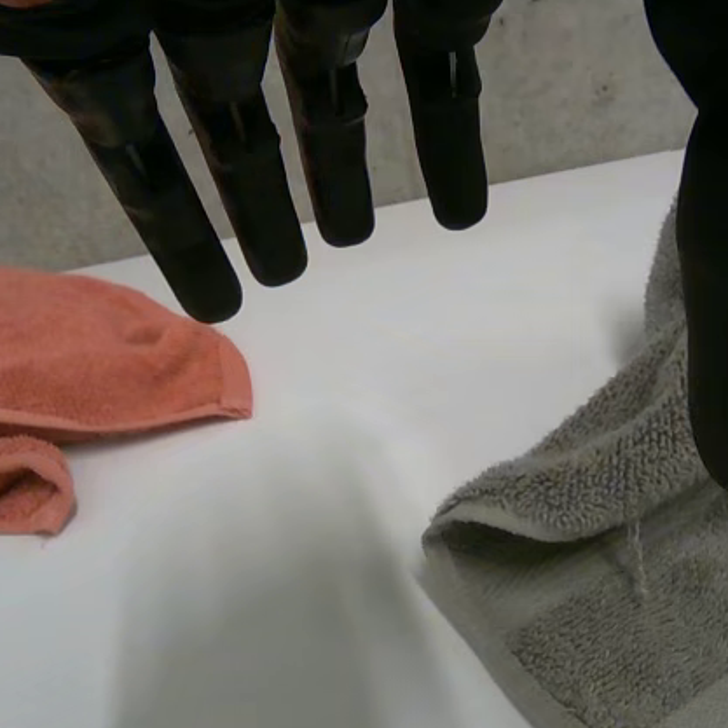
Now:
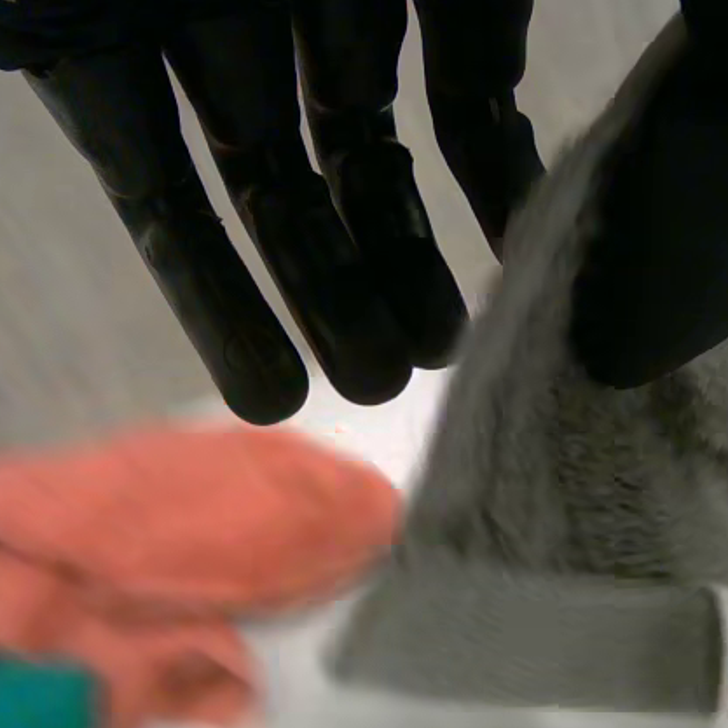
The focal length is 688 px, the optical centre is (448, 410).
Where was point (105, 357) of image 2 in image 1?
out of view
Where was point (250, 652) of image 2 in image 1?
[78, 477]
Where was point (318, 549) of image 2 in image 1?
[159, 395]
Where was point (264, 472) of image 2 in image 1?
[114, 325]
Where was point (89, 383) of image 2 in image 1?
out of view
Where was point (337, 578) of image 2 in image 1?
[175, 423]
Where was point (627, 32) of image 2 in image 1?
out of view
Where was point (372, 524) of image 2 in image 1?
[217, 380]
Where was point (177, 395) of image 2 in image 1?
[31, 256]
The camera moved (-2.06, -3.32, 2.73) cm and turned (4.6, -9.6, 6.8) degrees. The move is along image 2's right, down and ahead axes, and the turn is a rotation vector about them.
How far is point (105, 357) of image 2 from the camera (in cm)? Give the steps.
Match in image 1: out of view, so can't triangulate
Depth ~ 62.4 cm
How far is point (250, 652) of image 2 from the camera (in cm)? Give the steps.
Match in image 1: (78, 477)
Lens distortion: small
With the camera's turn undone = (78, 477) rotated by (-4.6, 9.6, -6.8) degrees = (224, 561)
Disparity in y = 561 - 652 = -91 px
Pixels from centre = 561 - 410 = 151 px
Depth = (focal length * move down - pixels from centre * move ahead) / disparity = (688 * (-3.32) - 151 * 2.73) / (-91) = (-2284.16 - 412.23) / (-91) = -2696.39 / (-91) = 29.6 cm
